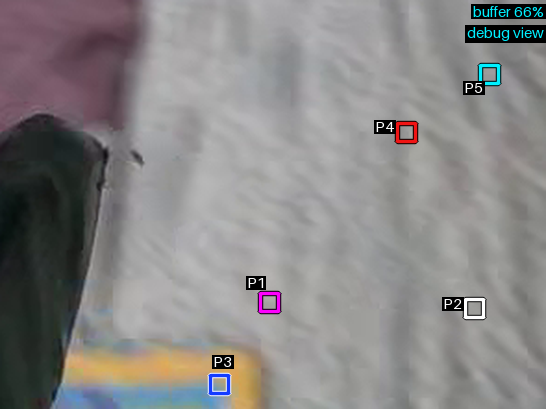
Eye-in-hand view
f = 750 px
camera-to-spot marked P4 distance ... 19 inches
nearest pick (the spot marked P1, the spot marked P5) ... the spot marked P1
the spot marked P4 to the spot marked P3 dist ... 8 inches
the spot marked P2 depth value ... 17 inches
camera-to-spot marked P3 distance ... 15 inches
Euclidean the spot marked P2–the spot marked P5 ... 7 inches
